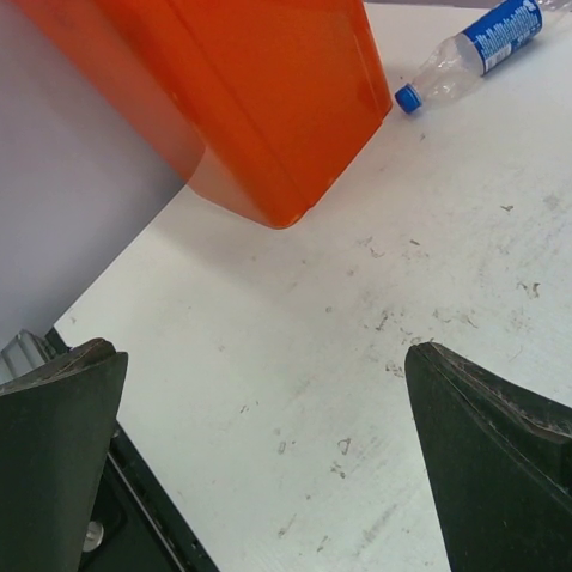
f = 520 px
end effector advance needed to reach the orange bin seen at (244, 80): 38.5 centimetres.
required lateral move for the orange bin: Left.
